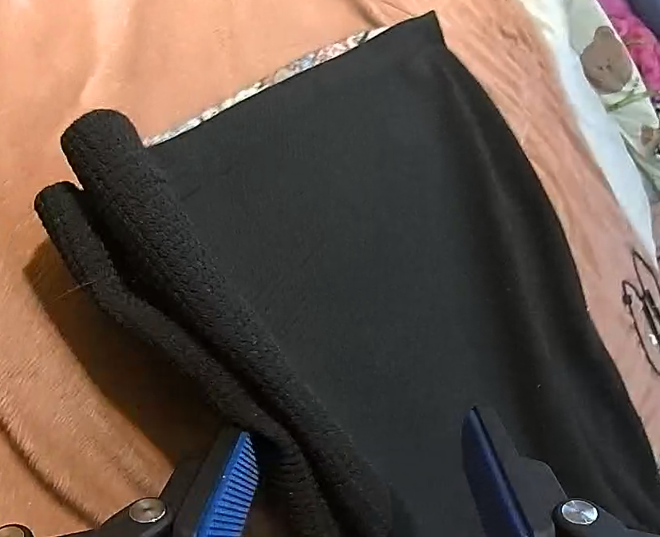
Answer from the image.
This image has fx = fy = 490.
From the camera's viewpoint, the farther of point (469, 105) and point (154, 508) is point (469, 105).
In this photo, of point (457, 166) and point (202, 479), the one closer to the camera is point (202, 479).
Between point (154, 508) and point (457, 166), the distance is 247 millimetres.
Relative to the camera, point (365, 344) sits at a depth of 191 millimetres.
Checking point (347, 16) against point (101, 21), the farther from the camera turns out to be point (347, 16).
